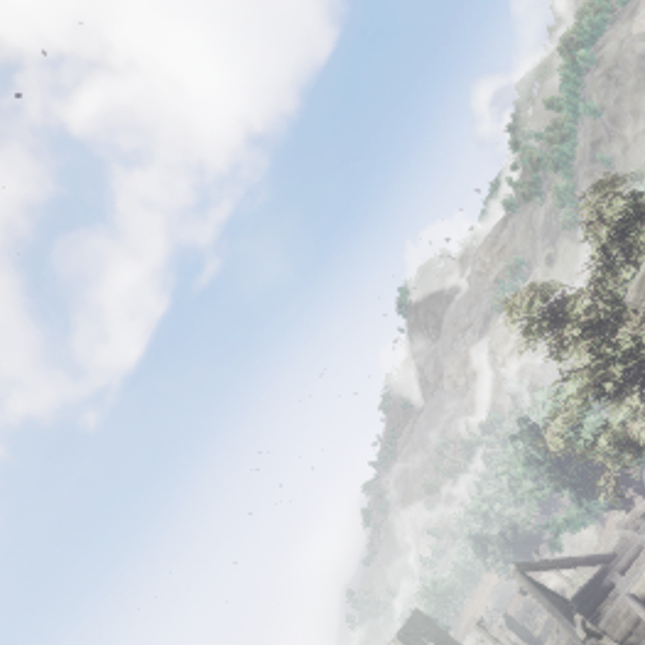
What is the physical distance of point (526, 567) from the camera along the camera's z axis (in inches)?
1298

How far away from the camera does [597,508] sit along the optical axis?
1740 inches

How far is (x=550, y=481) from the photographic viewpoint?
135 ft

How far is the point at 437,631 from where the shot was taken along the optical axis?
65512mm

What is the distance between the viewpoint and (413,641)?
62383mm

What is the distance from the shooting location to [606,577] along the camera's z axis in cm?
3221

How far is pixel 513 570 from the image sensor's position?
3281 cm

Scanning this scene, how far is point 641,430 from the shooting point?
962 inches
